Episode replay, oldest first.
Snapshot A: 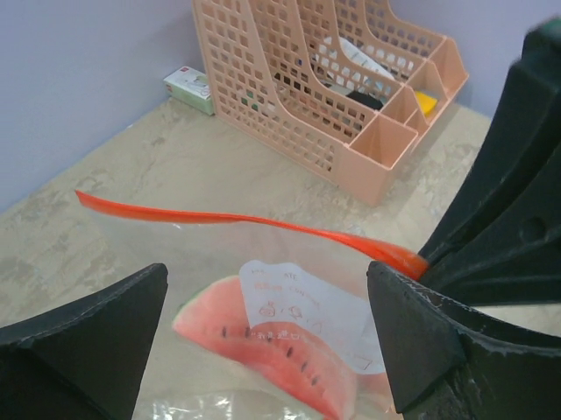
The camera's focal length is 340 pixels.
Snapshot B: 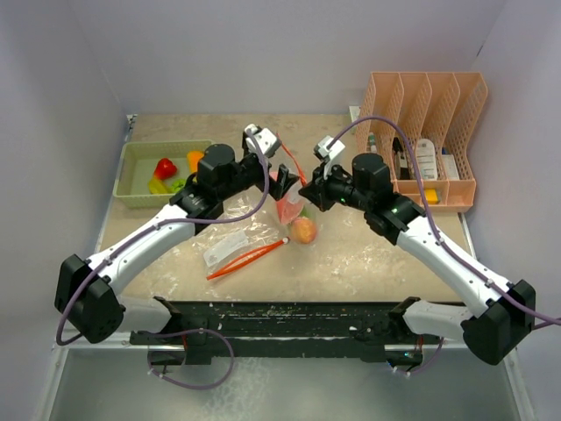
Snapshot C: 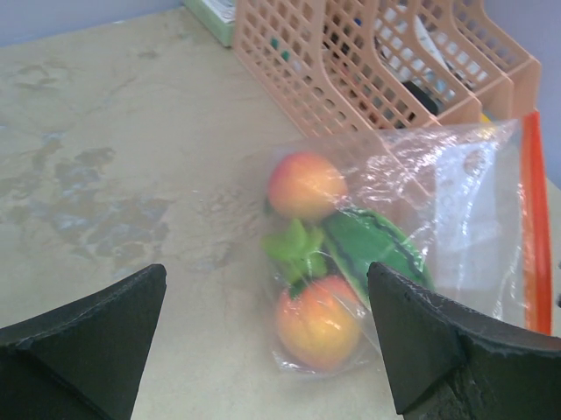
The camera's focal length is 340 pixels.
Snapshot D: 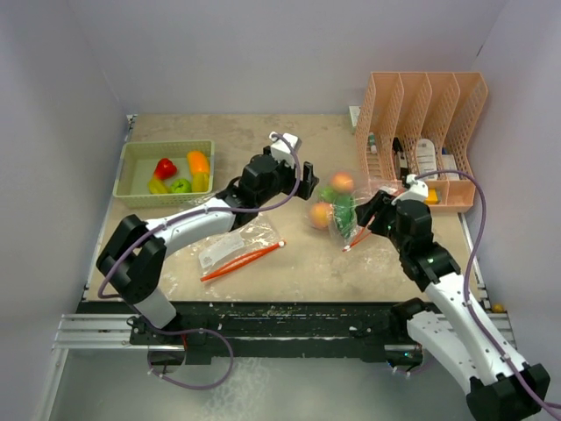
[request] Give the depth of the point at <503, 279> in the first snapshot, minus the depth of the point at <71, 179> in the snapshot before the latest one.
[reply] -7.7 inches
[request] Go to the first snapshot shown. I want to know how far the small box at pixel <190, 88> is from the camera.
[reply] 23.1 inches
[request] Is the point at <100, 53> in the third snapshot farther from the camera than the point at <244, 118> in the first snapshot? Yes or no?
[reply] no
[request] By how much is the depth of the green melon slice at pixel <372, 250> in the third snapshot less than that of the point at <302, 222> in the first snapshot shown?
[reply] 7.6 inches
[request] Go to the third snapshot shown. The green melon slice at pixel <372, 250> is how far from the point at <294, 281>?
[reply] 2.9 inches
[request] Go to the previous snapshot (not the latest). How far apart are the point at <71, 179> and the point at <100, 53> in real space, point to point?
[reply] 7.1 inches
